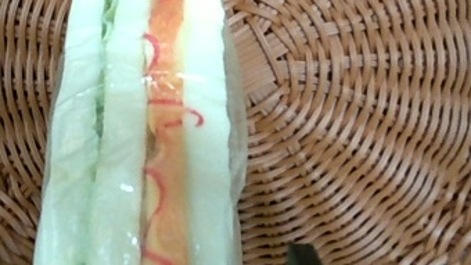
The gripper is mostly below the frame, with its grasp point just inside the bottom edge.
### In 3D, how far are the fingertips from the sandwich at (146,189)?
0.041 meters.

